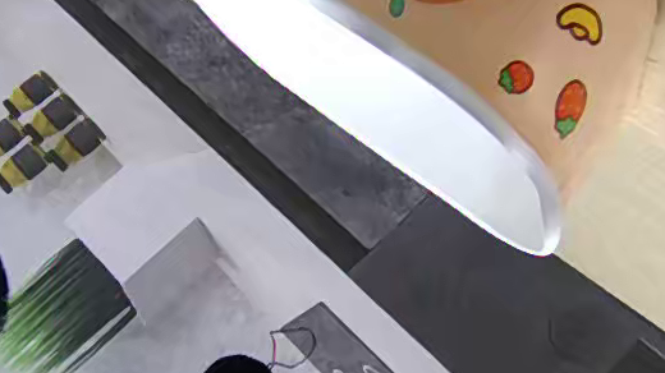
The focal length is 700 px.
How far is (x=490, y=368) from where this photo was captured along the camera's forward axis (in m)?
0.48

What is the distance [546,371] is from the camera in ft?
1.55

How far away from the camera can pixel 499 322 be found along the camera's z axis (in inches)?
19.28

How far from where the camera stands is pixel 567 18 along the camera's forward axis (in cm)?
16.2
